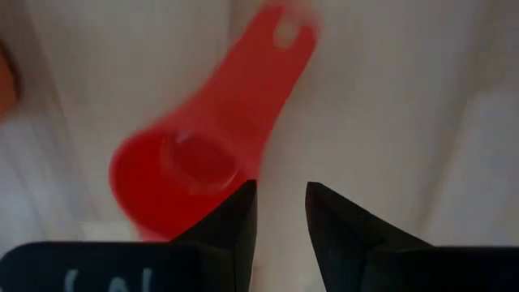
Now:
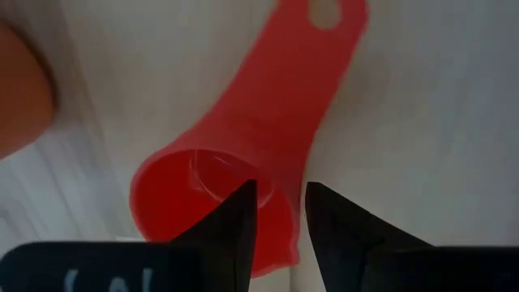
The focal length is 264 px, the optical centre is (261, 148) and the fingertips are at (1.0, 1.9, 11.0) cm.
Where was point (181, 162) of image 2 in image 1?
[155, 145]
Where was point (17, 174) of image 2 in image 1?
out of view
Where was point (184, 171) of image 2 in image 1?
[157, 154]
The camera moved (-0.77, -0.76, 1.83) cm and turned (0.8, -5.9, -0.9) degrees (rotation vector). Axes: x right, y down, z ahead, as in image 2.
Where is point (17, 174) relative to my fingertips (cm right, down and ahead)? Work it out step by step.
Same point in image 1: out of view, so can't triangulate
Estimated depth ≈ 18.3 cm
Right of the camera ≈ -17.2 cm
Down from the camera ≈ 1.8 cm
Offset = (right, down, depth) − fingertips = (-17.2, 1.8, 18.3) − (1.0, 1.9, 11.0) = (-18.2, -0.1, 7.3) cm
Would the fingertips close on that exact spot? no
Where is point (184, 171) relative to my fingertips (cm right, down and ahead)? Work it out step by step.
Same point in image 1: (157, 154)
Lens distortion: small
Corrected for the turn = (157, 154) rotated by (-0.8, 5.9, 0.9) degrees = (187, 156)
Parallax in y = 156 − 171 = -15 px
Pixels from centre = 156 − 148 = 8 px
Depth = (focal length × move down − pixels from centre × move ahead) / parallax = (264 × (-0.76) − 8 × 1.83) / (-15) = (-200.64 − 14.64) / (-15) = -215.28 / (-15) = 14.4 cm
Right of the camera = (x − centre x) × depth / focal length = (184 − 261) × 14.4 / 264 = -4.2 cm
Down from the camera = (y − centre y) × depth / focal length = (171 − 148) × 14.4 / 264 = 1.3 cm
Offset = (right, down, depth) − fingertips = (-4.2, 1.3, 14.4) − (1.0, 1.9, 11.0) = (-5.2, -0.6, 3.4) cm
Would the fingertips close on that exact spot? no
